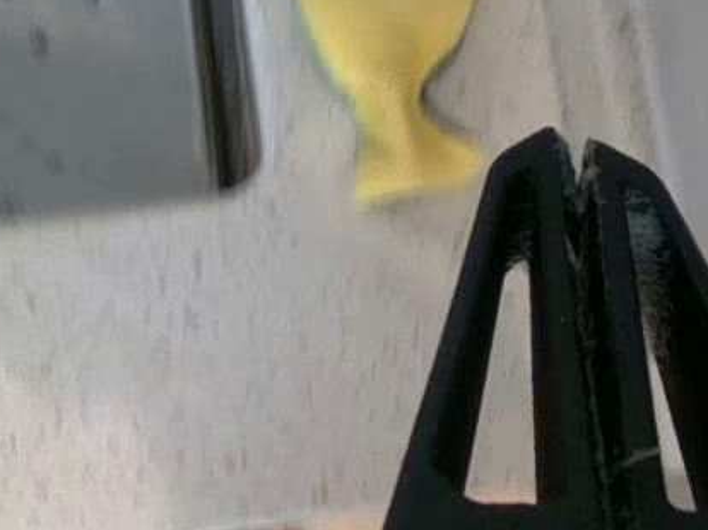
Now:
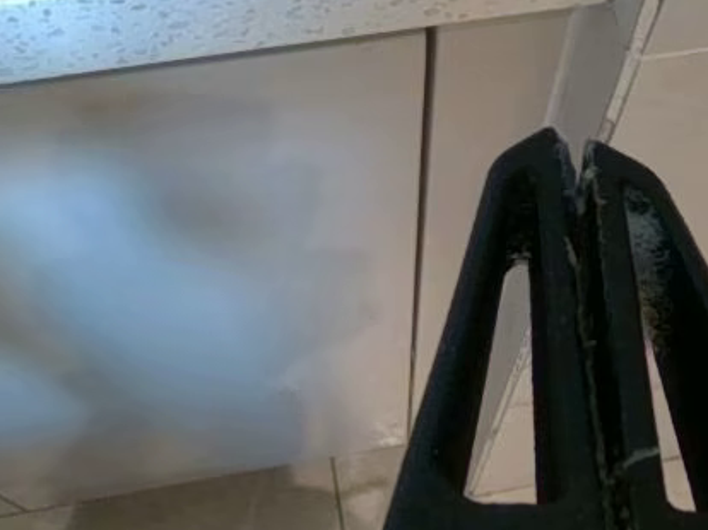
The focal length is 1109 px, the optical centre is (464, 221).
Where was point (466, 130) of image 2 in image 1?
hidden
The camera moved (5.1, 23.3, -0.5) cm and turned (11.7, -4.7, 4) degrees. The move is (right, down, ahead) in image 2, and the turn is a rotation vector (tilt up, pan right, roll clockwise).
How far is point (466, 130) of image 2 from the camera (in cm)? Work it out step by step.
Match in image 1: hidden, so can't triangulate
Depth by eye ~ 47.0 cm
